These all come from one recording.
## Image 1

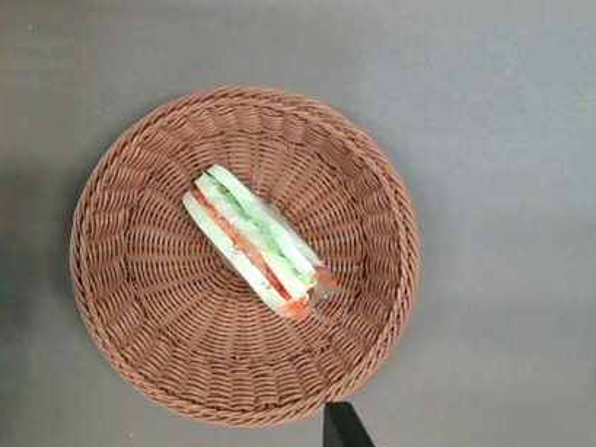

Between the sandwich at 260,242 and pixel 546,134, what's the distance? 290 mm
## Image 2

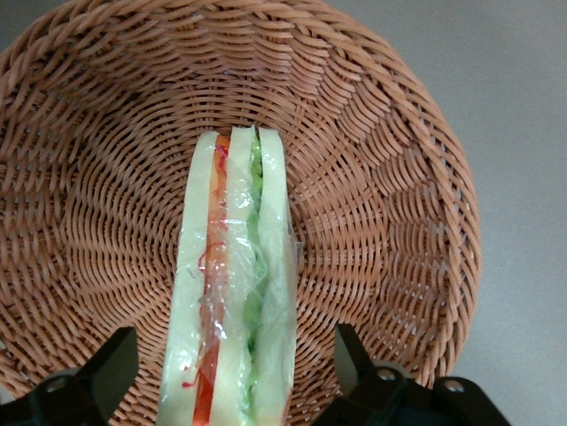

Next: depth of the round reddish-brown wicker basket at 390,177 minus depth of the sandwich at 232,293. 62 mm
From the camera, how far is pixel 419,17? 207 mm
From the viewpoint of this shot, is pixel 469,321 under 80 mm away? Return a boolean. False
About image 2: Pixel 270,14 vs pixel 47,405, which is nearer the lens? Pixel 47,405
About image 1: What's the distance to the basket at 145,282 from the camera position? 511 mm
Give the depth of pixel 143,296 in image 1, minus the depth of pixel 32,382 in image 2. 302 mm
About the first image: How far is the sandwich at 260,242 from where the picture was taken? 423 mm
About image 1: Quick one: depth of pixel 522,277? 552 mm
